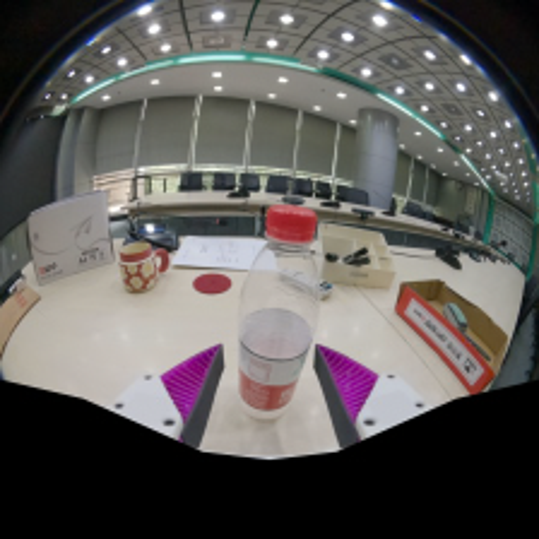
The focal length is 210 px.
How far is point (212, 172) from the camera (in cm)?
430.5
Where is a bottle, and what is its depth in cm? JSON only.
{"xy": [280, 292], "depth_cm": 13.1}
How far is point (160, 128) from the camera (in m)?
3.461
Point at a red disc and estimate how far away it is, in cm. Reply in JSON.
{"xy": [210, 282], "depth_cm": 47.1}
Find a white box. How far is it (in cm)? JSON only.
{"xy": [340, 239], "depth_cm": 57.5}
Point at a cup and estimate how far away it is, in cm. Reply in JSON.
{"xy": [140, 265], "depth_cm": 37.3}
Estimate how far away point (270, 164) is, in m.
4.799
